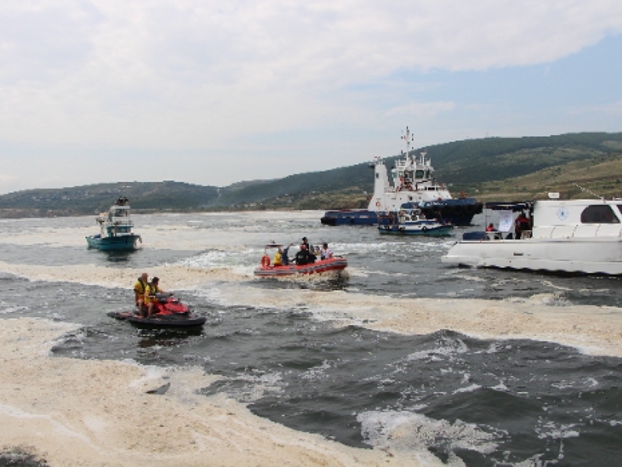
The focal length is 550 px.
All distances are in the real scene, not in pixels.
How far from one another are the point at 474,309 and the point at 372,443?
376 inches

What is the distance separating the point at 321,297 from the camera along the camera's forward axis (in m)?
19.4

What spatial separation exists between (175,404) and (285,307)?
8600mm

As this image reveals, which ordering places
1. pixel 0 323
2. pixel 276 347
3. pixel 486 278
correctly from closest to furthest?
pixel 276 347, pixel 0 323, pixel 486 278

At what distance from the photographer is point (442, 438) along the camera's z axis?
27.3 feet

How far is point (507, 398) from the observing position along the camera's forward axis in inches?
385

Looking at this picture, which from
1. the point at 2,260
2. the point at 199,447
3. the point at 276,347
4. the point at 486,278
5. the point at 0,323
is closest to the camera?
the point at 199,447

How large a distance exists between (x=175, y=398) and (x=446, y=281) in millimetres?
15230

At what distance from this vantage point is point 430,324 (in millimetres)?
14953

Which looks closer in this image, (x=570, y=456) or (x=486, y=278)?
(x=570, y=456)

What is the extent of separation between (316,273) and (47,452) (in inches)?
656

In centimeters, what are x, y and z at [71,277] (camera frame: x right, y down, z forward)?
(-1186, 219, 2687)

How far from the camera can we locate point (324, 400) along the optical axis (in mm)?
9885

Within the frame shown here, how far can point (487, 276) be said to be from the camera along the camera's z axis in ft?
77.9

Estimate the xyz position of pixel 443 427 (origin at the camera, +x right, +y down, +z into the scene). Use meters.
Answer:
(2.07, 3.03, 8.69)

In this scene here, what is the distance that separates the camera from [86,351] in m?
13.3

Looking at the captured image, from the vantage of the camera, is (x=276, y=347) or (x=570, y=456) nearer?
(x=570, y=456)

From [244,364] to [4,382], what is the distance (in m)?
4.84

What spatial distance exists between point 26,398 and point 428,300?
12784 mm

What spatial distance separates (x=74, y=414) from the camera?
9064 millimetres

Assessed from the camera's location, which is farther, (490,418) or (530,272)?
(530,272)

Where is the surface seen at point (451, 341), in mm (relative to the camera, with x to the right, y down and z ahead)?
(3335, 2577, 13215)

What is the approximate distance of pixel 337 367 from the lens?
463 inches
